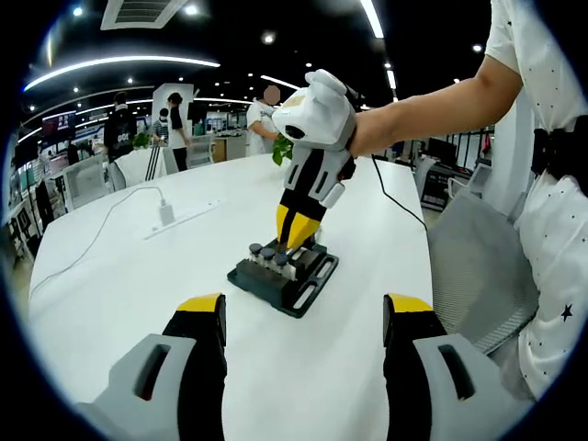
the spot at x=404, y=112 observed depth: 19 cm.
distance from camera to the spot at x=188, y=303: 8 cm.
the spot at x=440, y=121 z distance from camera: 18 cm.
